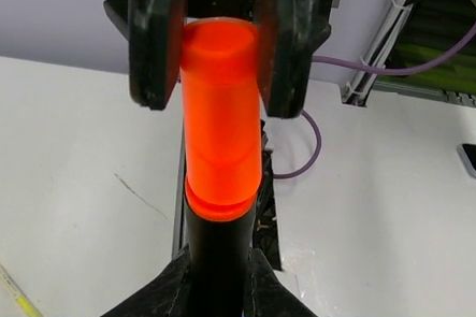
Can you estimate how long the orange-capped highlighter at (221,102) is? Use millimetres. 40 mm
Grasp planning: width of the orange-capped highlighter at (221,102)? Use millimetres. 14 mm
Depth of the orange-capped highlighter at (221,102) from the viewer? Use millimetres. 74 mm
